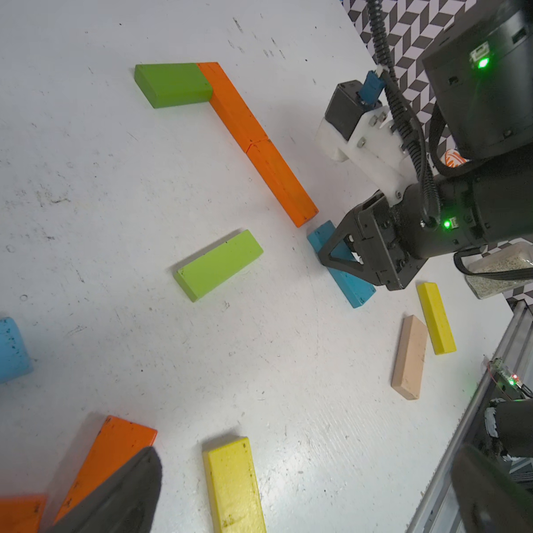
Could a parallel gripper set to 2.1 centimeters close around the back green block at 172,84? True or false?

false

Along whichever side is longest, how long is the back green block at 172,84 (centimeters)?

6.6 centimeters

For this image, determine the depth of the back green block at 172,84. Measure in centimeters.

27.0 centimeters

